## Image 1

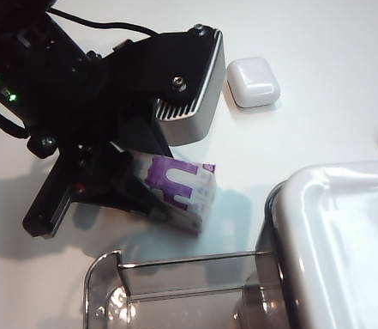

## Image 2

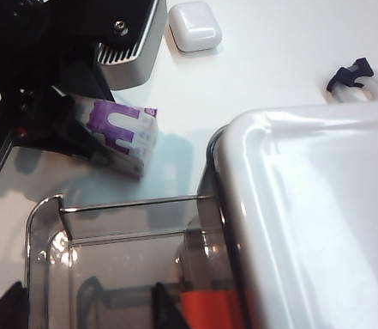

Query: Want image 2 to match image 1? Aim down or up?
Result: Up.
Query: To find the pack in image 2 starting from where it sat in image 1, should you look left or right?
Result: Left.
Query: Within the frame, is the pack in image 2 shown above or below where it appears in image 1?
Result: Above.
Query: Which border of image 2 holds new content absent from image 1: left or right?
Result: Right.
